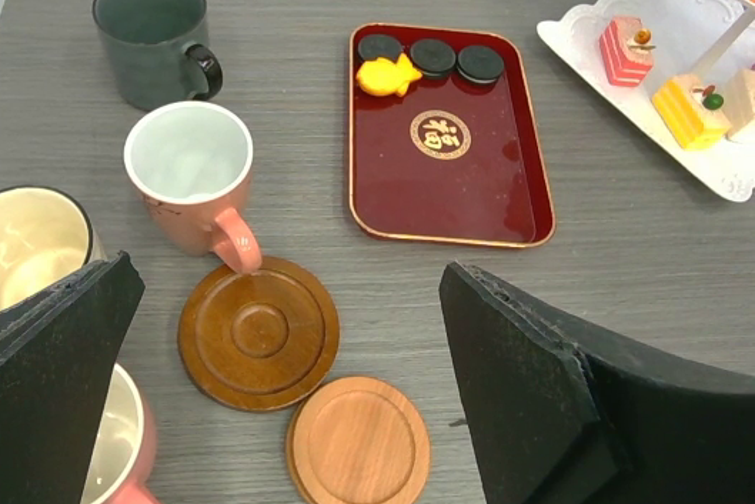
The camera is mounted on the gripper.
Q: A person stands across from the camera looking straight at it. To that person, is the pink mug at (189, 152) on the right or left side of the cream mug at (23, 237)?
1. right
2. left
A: 2
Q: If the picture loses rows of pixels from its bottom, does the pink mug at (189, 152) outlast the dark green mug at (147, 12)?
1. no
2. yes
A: 1
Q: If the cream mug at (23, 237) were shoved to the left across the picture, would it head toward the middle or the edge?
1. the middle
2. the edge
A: 2
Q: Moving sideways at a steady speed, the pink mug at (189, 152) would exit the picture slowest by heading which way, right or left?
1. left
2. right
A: 2
